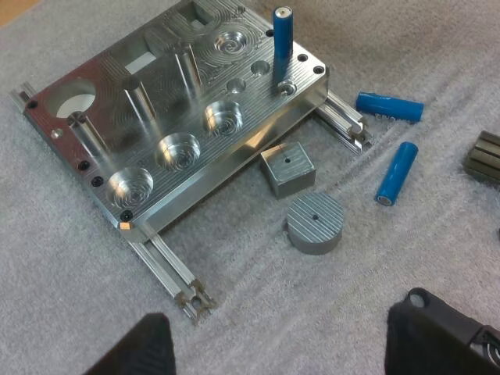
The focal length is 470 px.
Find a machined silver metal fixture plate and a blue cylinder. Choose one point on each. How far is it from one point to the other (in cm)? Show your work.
Machined silver metal fixture plate: pixel (186, 99), depth ≈ 44.9 cm
Blue cylinder: pixel (400, 167), depth ≈ 44.5 cm
Difference in the image plane ≈ 21.0 cm
Depth difference = 44.9 - 44.5 = 0.4 cm
Straight-line distance = √(difference in the image plane² + depth difference²) = √(21.0² + 0.4²) = 21.0 cm
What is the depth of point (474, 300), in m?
0.398
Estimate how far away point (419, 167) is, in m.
0.461
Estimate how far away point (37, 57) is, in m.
0.568
